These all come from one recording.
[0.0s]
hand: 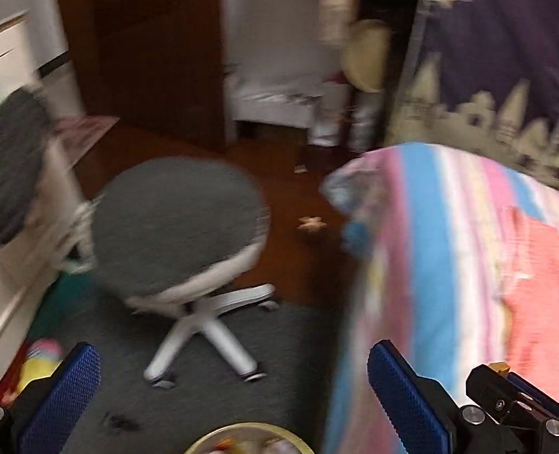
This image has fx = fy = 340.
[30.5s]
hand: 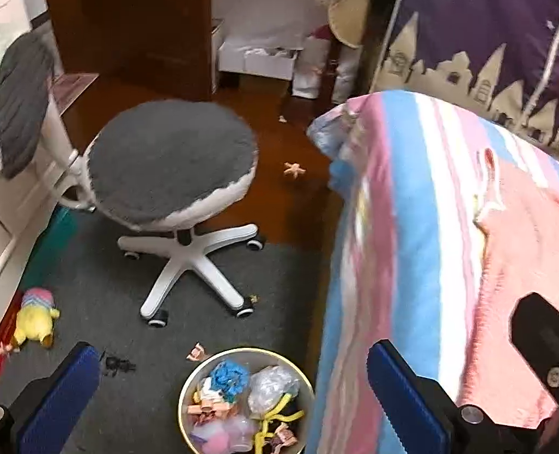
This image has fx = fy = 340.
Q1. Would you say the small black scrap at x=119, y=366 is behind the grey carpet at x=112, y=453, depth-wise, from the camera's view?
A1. yep

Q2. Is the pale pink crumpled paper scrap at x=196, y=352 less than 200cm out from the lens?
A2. yep

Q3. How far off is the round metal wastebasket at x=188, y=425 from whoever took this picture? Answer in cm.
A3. I'd estimate 51.3cm.

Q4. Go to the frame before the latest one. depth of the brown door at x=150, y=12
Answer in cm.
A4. 110.0cm from the camera.

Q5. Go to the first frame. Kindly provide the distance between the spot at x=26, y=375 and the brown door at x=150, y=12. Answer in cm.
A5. approx 137.5cm

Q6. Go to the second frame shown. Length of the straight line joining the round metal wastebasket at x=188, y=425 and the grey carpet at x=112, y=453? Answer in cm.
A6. 32.5cm or so.

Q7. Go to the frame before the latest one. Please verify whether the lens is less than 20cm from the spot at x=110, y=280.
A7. nope

